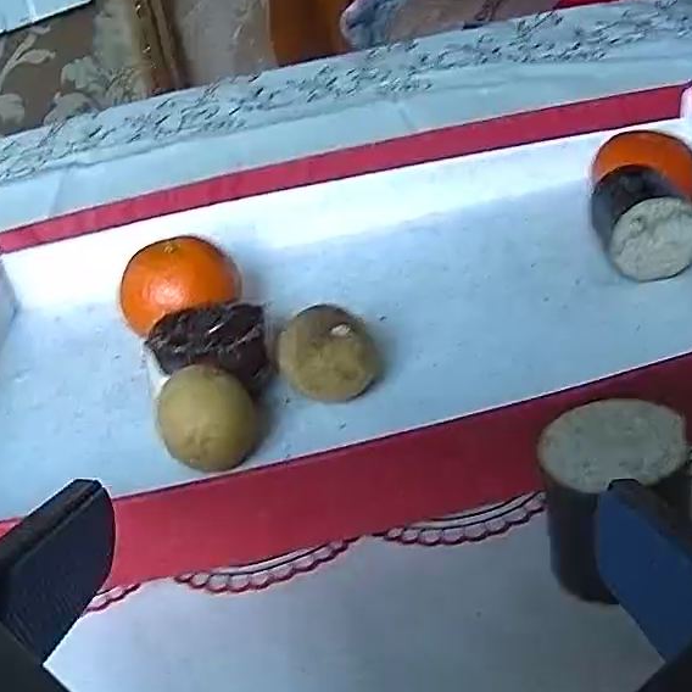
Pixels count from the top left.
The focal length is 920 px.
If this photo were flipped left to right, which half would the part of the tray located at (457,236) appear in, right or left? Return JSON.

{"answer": "left"}

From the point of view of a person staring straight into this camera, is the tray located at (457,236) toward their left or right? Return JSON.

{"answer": "left"}

